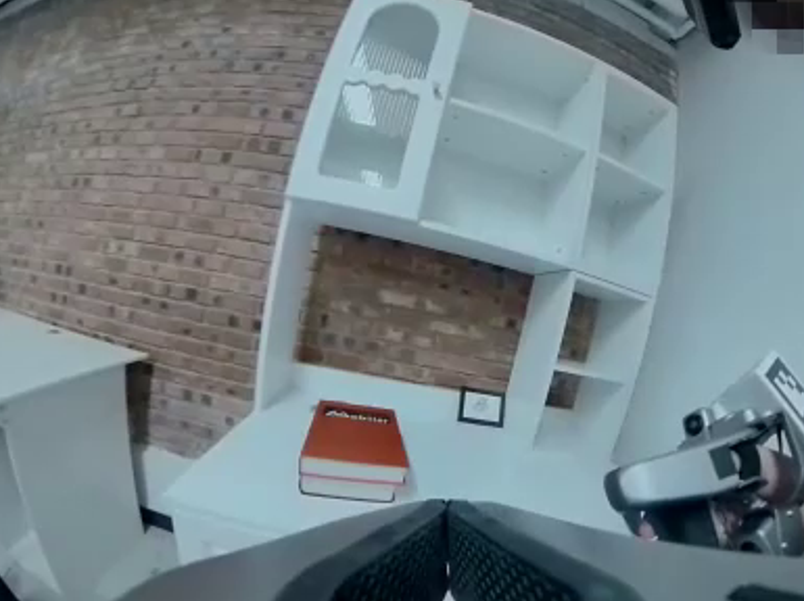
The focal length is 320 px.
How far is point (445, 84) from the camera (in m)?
0.610
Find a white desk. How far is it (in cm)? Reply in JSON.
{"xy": [257, 491], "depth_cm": 42.8}
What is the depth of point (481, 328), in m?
1.047
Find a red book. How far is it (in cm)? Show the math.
Position in the image: (353, 441)
Opposite edges: (306, 436), (403, 448)
Size in the image = √((403 − 306)² + (448 − 436)²) = 98 px
Actual size ≈ 16.4 cm
Depth = focal length × actual size ÷ size in the image = 320 × 16.4 ÷ 98 = 53.6 cm
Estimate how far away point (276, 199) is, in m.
0.891
